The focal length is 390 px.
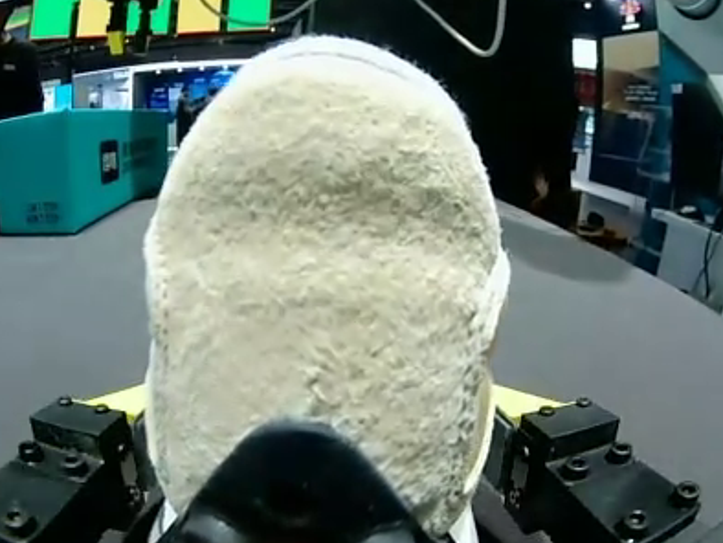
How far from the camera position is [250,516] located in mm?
41

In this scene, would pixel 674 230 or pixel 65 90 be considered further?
pixel 65 90

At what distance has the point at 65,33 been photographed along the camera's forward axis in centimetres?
343.7

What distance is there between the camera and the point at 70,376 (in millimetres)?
145

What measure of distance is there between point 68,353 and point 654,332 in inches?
14.37

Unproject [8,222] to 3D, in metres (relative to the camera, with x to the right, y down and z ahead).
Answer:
(-0.417, -0.049, 0.315)

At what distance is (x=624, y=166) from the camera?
3.45 metres

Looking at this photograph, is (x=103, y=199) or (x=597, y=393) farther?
(x=103, y=199)

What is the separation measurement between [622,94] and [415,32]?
304.9cm

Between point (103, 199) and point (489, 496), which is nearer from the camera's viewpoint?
point (489, 496)

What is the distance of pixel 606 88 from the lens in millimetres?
3471

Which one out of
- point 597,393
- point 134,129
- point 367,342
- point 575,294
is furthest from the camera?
point 134,129

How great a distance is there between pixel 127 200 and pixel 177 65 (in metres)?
5.63

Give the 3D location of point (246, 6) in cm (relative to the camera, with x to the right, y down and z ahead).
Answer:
(-152.9, -358.8, 421.3)

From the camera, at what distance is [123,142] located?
45.1 centimetres

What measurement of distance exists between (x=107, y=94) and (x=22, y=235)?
5460 mm

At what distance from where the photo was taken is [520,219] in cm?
51.2

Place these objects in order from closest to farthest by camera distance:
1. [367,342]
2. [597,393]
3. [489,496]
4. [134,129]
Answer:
[367,342]
[489,496]
[597,393]
[134,129]

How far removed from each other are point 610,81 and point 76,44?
6.95 metres

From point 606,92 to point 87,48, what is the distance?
680.1cm

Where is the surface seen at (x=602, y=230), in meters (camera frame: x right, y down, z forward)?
(2.407, -0.370, 3.316)

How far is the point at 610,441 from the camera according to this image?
0.221 feet

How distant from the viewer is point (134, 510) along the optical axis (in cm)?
6.5
